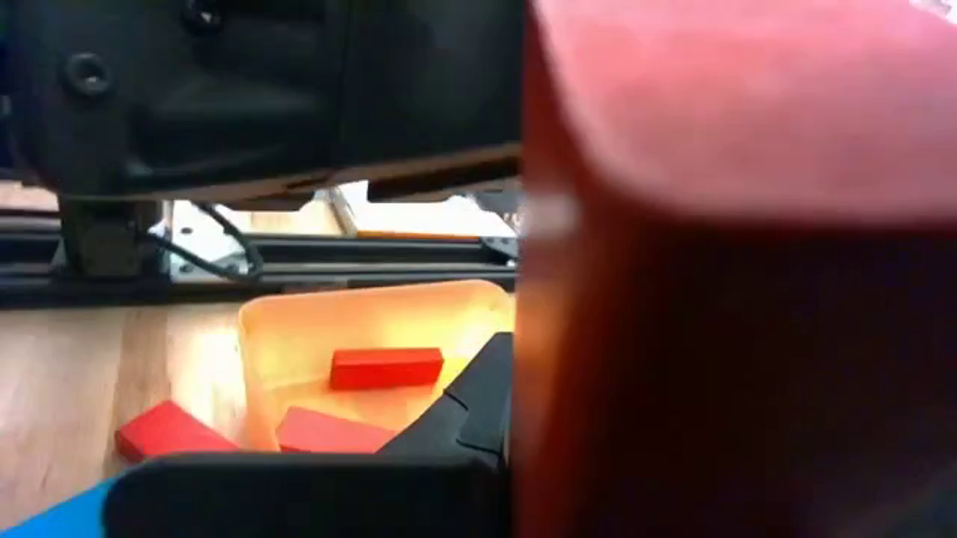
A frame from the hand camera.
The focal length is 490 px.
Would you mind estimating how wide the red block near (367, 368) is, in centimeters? 2.7
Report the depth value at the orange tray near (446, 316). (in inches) 14.5
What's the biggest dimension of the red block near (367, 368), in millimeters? 75
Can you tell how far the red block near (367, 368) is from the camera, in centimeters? 32.6
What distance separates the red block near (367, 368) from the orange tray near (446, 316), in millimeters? 73
